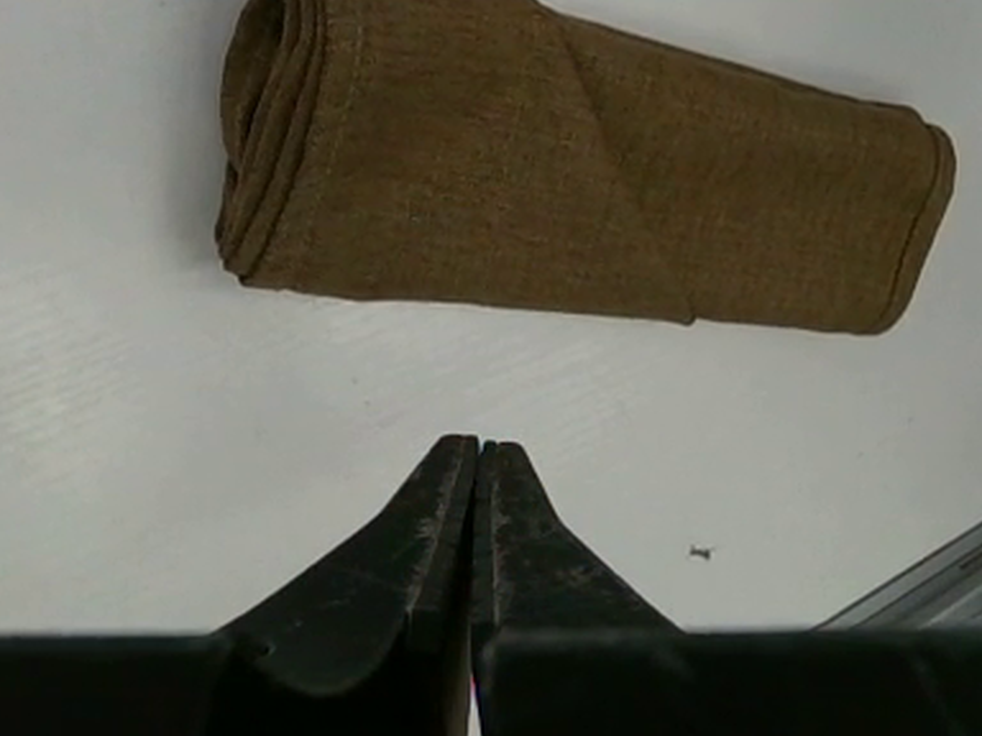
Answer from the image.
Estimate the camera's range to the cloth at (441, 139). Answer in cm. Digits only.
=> 26.4
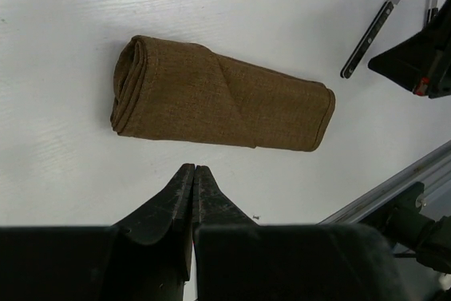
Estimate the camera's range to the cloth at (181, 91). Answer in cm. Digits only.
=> 26.0
